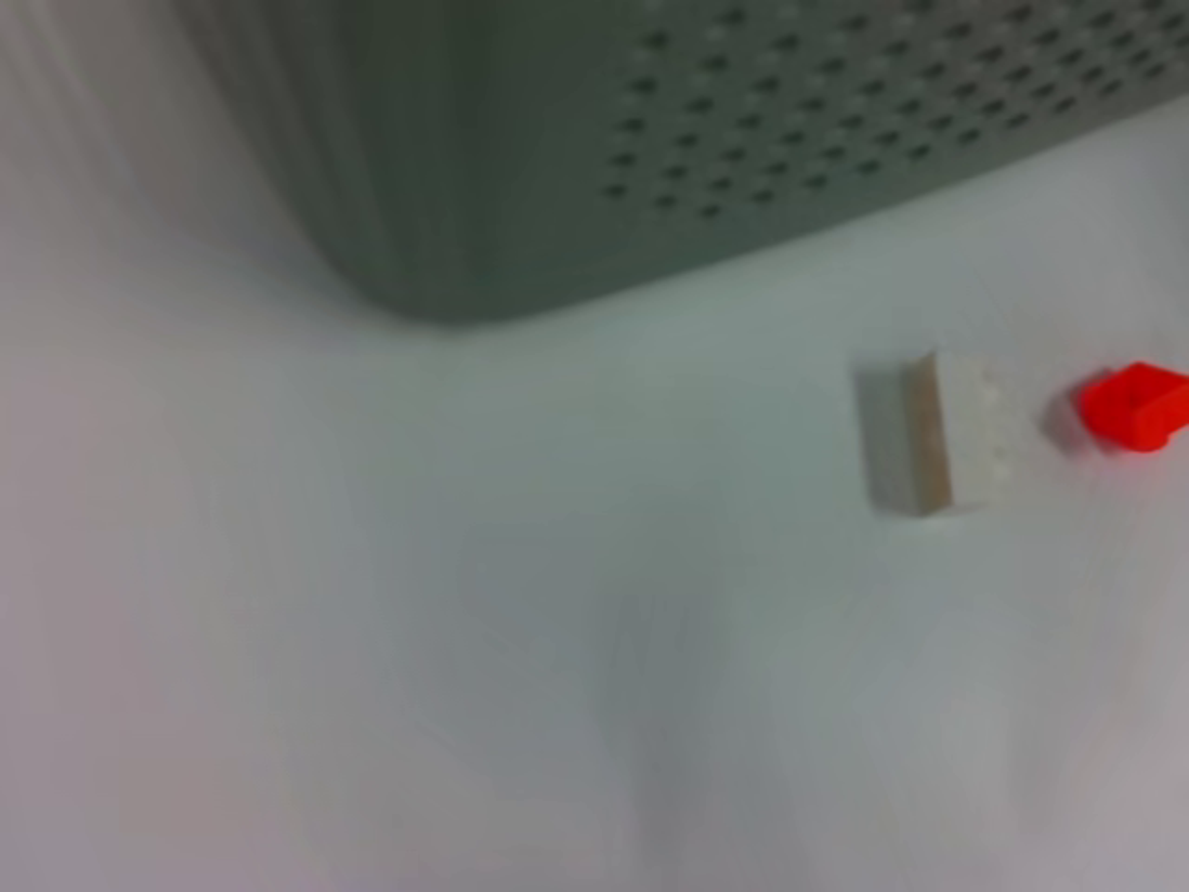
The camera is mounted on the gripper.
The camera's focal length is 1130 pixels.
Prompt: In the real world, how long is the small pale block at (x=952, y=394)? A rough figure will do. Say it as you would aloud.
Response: Three centimetres

